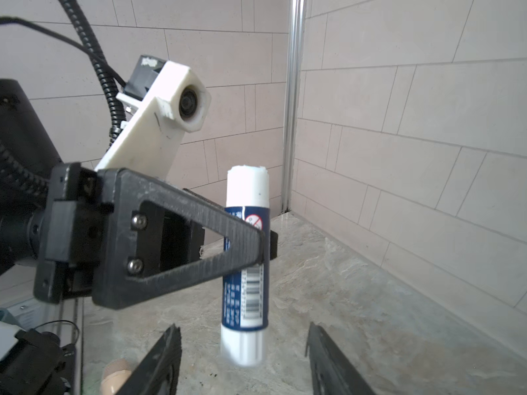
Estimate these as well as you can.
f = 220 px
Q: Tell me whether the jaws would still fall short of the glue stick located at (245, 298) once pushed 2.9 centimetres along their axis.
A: nope
